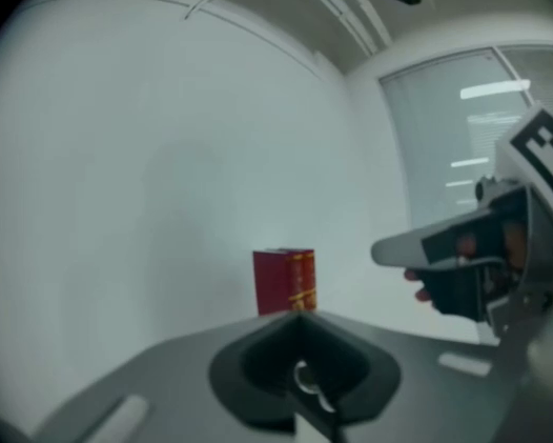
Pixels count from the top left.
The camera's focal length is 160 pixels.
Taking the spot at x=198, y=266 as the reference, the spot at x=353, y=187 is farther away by 20.6 in.
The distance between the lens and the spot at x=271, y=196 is 21.4 in.
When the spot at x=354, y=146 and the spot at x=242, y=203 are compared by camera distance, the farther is the spot at x=354, y=146.
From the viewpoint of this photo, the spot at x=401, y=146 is 34.0 in away.
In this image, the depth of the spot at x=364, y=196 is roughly 38.7 in.
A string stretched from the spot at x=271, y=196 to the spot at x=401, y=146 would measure 40.7 in.
